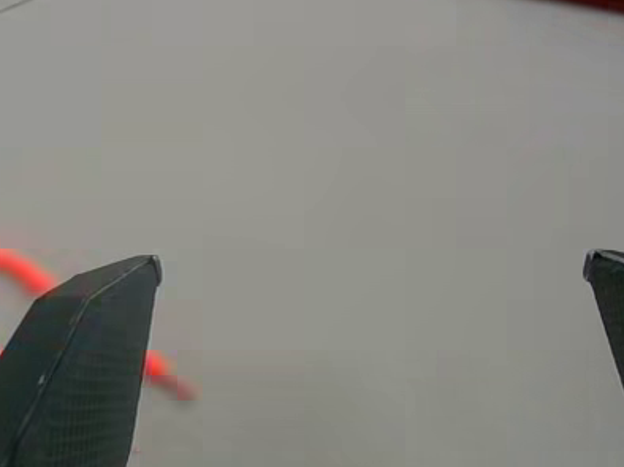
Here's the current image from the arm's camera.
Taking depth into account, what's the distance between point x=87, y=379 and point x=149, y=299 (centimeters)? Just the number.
2.7
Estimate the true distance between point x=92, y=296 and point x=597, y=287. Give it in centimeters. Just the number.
7.4
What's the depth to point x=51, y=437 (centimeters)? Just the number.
6.0
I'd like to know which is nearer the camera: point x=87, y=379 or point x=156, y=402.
point x=87, y=379
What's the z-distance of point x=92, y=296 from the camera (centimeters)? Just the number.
7.5
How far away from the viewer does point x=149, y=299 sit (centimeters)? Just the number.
9.5
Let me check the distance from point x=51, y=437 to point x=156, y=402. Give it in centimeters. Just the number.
10.2
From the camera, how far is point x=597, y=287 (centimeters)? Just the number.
9.7
